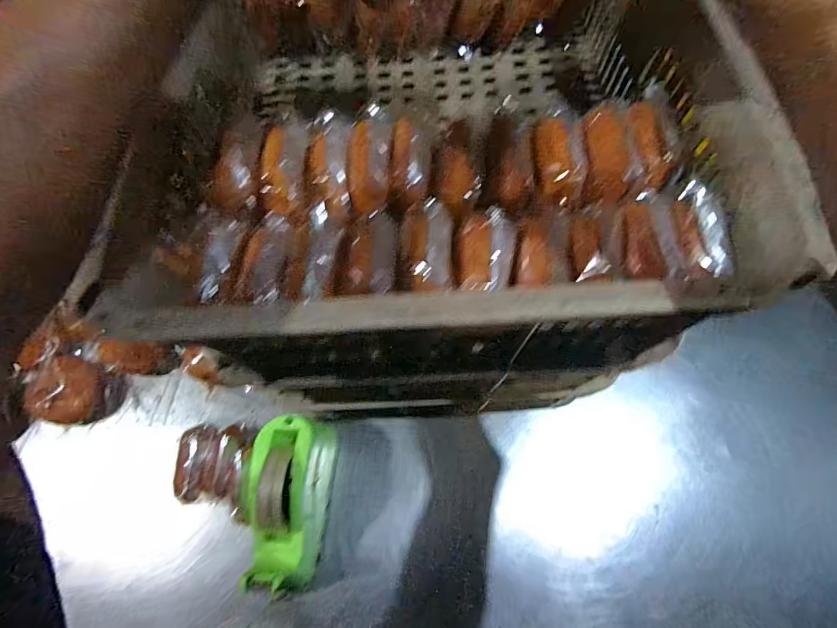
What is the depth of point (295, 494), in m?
0.461
